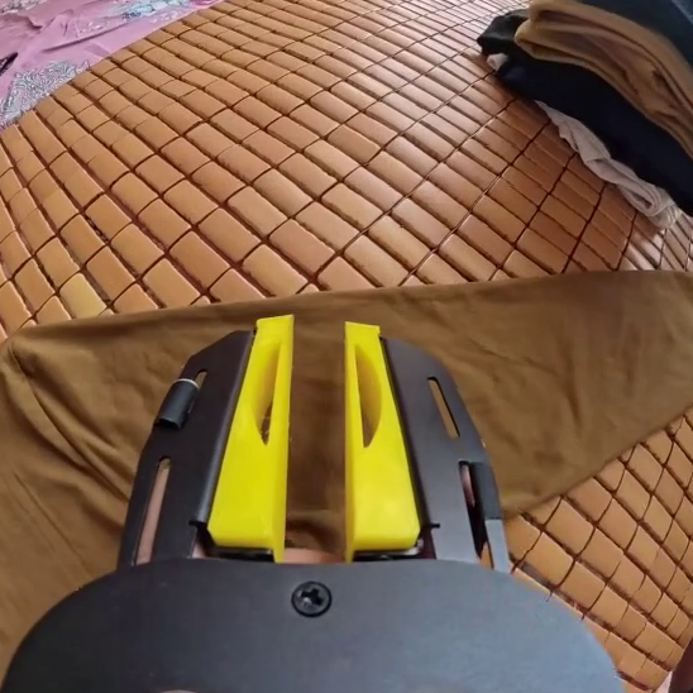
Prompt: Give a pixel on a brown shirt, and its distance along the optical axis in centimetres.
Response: <549, 371>, 19 cm

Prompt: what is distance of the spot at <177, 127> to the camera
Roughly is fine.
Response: 22 cm

